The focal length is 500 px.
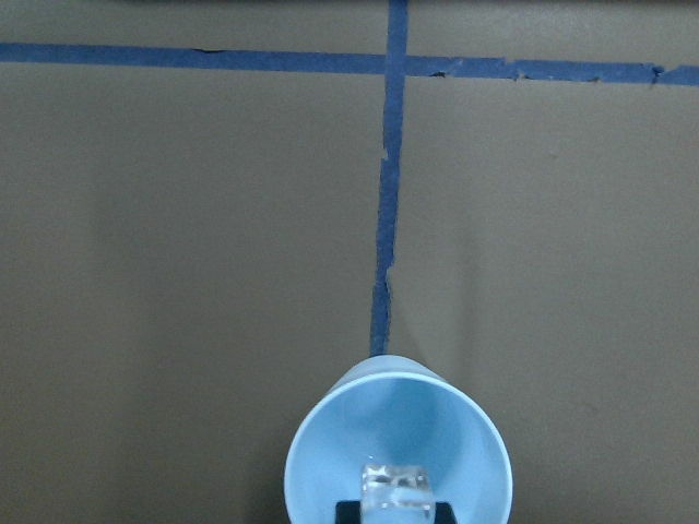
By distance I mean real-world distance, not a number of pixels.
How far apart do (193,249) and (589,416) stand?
214 millimetres

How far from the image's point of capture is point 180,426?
25.9cm

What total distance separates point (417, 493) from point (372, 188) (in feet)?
0.487

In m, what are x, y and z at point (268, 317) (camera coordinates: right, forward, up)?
(-0.042, 0.256, -0.029)

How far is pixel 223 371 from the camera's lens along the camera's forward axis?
0.844ft

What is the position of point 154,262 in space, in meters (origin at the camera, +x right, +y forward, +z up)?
(-0.100, 0.258, -0.001)

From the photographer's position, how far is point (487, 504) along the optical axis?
17.8cm

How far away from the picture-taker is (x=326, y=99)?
252 mm

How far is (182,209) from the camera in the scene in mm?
257

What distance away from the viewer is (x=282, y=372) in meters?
0.256

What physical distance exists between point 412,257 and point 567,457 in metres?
0.125

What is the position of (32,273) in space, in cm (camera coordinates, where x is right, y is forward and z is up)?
(-16.5, 26.1, -0.7)

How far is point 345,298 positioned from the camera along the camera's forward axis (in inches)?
9.98

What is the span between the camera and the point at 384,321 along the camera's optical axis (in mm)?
253

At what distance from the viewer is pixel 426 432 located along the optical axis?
0.799 feet

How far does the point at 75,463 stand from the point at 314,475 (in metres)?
0.144

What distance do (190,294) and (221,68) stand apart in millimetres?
115

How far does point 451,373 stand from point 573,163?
4.71 inches
